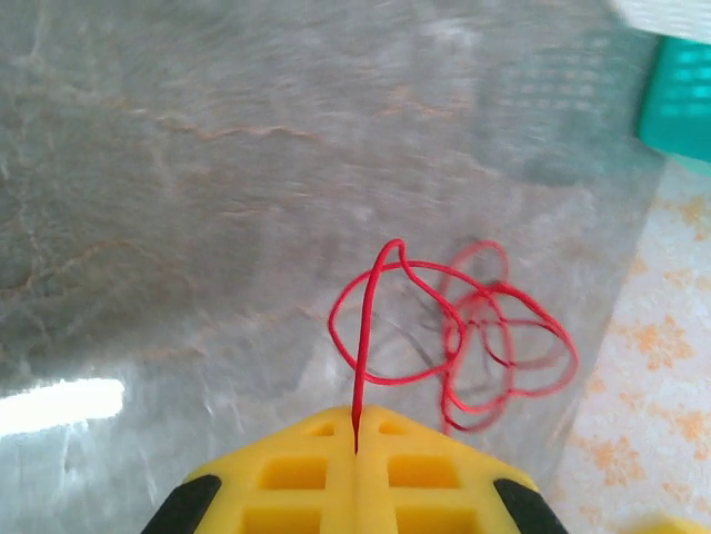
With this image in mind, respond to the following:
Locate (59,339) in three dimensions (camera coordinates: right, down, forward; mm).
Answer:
(-60, 15, 90)

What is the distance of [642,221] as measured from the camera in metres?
0.396

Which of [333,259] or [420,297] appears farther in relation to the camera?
[420,297]

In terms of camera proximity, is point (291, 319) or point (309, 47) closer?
point (309, 47)

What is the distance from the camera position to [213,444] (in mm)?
126

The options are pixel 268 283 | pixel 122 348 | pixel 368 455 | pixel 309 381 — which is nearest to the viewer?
pixel 368 455

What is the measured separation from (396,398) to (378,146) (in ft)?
0.352

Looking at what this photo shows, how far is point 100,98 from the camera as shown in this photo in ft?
0.271

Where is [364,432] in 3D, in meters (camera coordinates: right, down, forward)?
(0.003, 0.029, 0.078)

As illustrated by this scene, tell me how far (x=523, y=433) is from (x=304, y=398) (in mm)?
246

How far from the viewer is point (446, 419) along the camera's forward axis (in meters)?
0.227

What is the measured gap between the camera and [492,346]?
0.791 feet

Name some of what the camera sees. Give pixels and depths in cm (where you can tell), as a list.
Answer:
- teal basket [680, 100]: 27.5 cm
- red cable [362, 355]

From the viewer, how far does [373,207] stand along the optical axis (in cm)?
14.4

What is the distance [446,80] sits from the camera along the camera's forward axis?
0.492ft

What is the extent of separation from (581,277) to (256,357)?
274 mm

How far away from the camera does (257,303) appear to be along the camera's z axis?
12.2cm
